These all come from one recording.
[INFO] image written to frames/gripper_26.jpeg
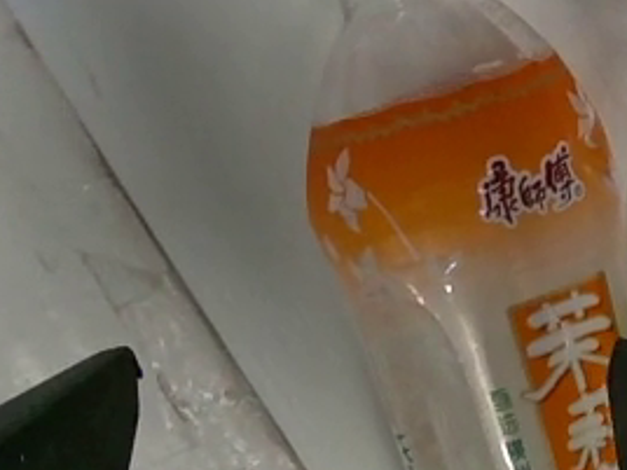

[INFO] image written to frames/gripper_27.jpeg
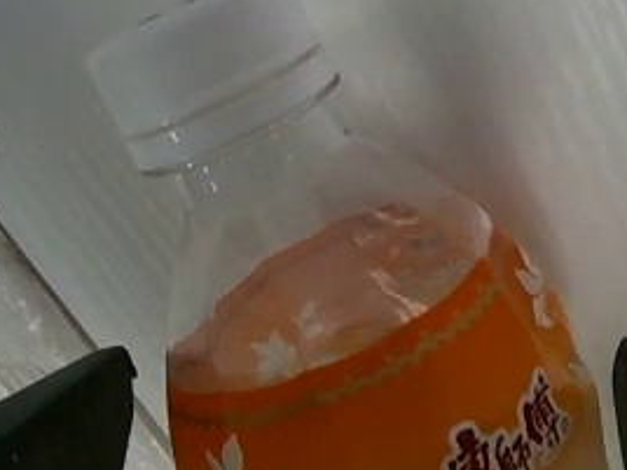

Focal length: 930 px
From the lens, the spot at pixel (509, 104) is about 15.5 cm away.
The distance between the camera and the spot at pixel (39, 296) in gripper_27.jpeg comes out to 19.0 cm.
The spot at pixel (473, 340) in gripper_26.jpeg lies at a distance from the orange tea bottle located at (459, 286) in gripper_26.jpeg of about 1.1 cm.
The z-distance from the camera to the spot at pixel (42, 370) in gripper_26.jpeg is 28.5 cm.
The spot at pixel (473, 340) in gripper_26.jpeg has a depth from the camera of 17.4 cm.
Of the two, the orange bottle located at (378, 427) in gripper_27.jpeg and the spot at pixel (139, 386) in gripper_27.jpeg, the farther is the spot at pixel (139, 386) in gripper_27.jpeg.
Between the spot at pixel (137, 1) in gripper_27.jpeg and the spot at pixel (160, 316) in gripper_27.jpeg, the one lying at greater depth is the spot at pixel (160, 316) in gripper_27.jpeg.
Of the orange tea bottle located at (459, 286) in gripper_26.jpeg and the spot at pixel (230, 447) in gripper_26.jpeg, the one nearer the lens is the orange tea bottle located at (459, 286) in gripper_26.jpeg.
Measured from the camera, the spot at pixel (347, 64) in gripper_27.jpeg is 15.8 cm away.
